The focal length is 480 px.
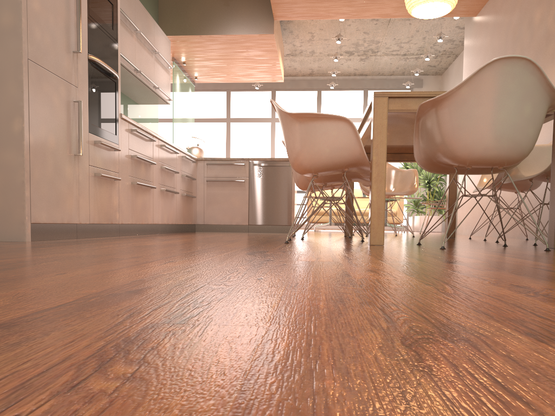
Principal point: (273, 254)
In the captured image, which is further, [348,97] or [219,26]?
[348,97]

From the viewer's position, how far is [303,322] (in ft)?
1.69

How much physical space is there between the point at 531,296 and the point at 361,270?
1.42 ft

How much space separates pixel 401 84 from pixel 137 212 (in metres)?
8.35

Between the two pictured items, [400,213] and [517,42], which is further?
[400,213]

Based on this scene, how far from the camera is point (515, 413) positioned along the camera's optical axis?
0.89 ft

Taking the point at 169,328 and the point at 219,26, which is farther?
the point at 219,26

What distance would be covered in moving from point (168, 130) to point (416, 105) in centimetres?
924

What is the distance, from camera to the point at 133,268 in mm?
1094

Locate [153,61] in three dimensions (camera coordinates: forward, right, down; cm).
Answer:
(512, -129, -207)

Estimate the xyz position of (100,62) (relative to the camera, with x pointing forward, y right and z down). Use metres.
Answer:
(3.07, -1.11, -1.24)

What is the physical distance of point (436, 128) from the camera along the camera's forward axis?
240 centimetres

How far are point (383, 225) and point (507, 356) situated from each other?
2212 mm

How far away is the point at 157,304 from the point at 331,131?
2204 millimetres

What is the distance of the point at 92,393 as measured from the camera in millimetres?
293

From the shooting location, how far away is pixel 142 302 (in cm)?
63

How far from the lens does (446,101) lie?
2.28m

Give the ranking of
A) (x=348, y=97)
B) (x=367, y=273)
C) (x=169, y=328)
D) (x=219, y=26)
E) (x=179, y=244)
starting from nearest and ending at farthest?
(x=169, y=328) → (x=367, y=273) → (x=179, y=244) → (x=219, y=26) → (x=348, y=97)

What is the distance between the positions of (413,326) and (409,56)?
9903mm

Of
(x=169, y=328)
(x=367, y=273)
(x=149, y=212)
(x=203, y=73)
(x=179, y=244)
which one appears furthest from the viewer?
(x=203, y=73)

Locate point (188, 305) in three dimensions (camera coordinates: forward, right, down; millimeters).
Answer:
(610, -109, 65)

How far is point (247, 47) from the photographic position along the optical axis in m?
6.82

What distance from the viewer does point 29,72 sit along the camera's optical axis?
236 cm
